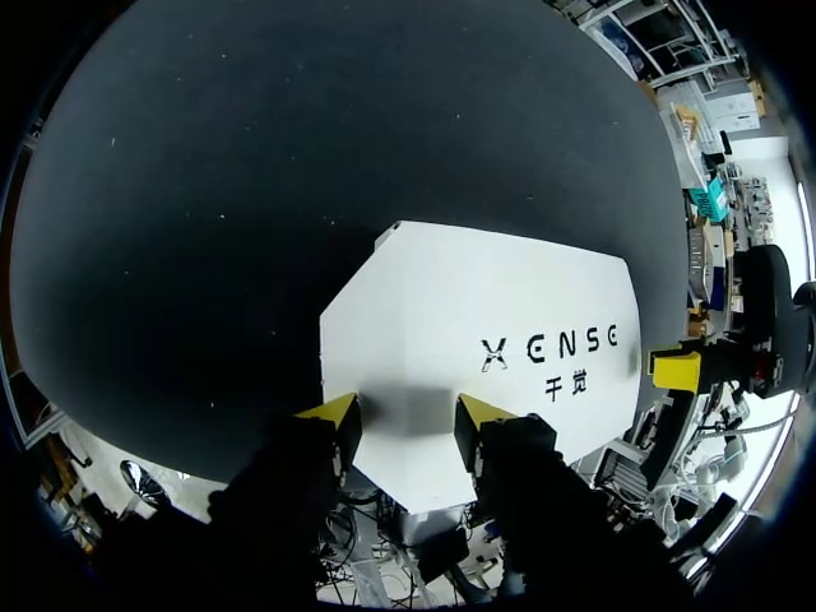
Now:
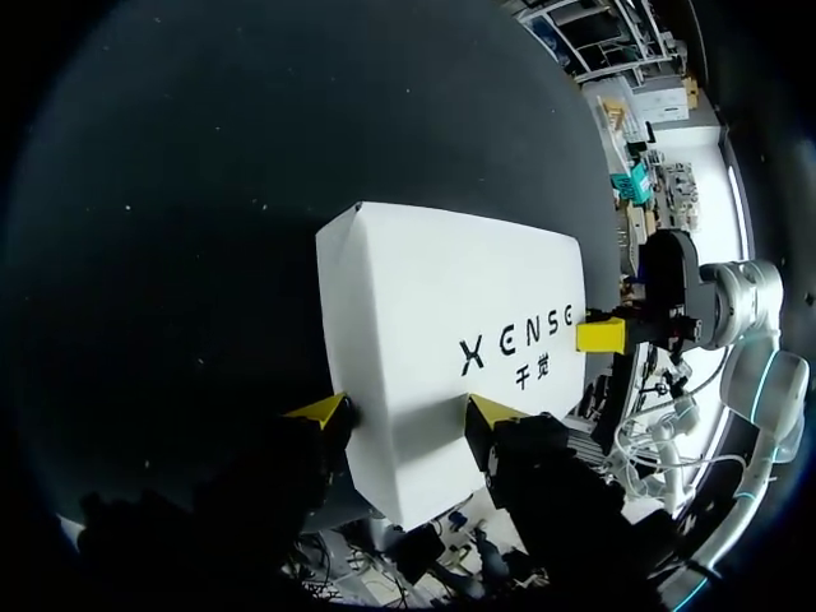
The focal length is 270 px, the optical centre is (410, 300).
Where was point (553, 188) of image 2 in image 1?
[612, 204]
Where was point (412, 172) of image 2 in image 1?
[460, 193]
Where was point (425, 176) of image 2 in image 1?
[472, 196]
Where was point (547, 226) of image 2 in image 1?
[595, 246]
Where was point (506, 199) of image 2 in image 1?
[556, 216]
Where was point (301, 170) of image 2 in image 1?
[361, 192]
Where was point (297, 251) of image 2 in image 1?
[356, 257]
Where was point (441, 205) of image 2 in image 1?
[487, 223]
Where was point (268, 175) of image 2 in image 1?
[334, 196]
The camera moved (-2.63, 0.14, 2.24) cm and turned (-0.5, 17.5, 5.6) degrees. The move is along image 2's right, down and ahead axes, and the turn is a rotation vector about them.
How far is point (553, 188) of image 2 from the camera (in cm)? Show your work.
Same point in image 1: (612, 204)
Lens distortion: too large to triangulate
Depth by eye ~ 24.8 cm
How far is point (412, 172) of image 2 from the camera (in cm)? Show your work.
Same point in image 1: (460, 193)
Lens distortion: too large to triangulate
Depth by eye ~ 14.1 cm
